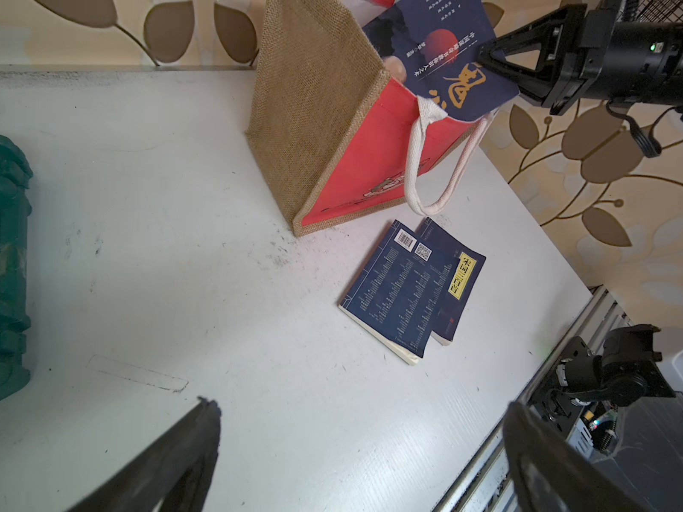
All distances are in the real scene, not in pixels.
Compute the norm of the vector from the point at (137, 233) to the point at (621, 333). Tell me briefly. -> ~68.4 centimetres
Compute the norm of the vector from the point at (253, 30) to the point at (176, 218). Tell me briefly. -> ~37.7 centimetres
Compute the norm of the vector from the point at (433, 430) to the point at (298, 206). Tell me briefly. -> ~33.1 centimetres
